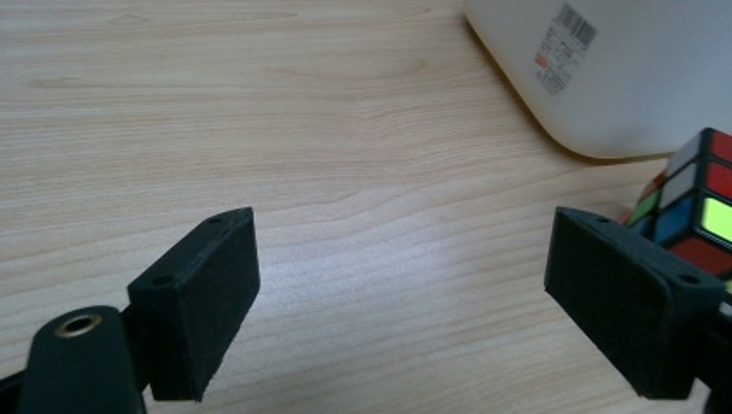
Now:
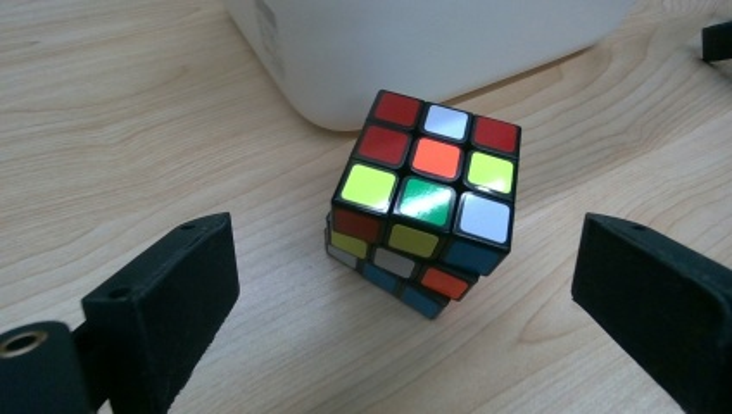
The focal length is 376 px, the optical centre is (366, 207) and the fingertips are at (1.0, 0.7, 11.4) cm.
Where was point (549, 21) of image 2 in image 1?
out of view
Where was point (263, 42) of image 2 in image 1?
[538, 54]
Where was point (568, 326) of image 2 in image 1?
out of view
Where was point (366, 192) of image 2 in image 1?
[724, 227]
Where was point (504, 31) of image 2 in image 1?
out of view
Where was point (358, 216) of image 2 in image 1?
[713, 249]
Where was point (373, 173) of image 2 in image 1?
[726, 209]
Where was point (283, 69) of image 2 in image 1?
[564, 85]
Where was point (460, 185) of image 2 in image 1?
out of view
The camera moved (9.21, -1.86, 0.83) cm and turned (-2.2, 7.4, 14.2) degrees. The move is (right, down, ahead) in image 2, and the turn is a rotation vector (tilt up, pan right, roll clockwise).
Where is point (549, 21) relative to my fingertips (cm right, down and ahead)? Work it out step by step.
Same point in image 1: out of view, so can't triangulate
Depth by eye ≈ 20.6 cm
Right of the camera ≈ 10.2 cm
Down from the camera ≈ -10.3 cm
From the fingertips = (right, down, depth) - fingertips = (10.2, -10.3, 20.6) - (1.0, 0.7, 11.4) = (9.2, -11.0, 9.2) cm
If I closed now, would that point be between the fingertips? no
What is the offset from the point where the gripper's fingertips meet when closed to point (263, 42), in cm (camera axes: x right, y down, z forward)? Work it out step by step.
Same point in image 1: (538, 54)
Lens distortion: small
Without the rotation = (538, 54) rotated by (2.2, -7.4, -14.2) degrees = (443, 13)
Disparity in x = 443 - 263 = 180 px
Pixels from centre = 443 - 366 = 77 px
Depth = (focal length · move right - pixels from centre · move ahead) / disparity = (376 · 9.21 - 77 · 0.83) / 180 = (3462.96 - 63.91) / 180 = 3399.05 / 180 = 18.9 cm
Right of the camera = (x - centre x) · depth / focal length = (263 - 366) · 18.9 / 376 = -5.2 cm
Down from the camera = (y - centre y) · depth / focal length = (42 - 207) · 18.9 / 376 = -8.3 cm
From the fingertips = (right, down, depth) - fingertips = (-5.2, -8.3, 18.9) - (1.0, 0.7, 11.4) = (-6.2, -9.0, 7.5) cm
If I closed now, would that point be between the fingertips? no
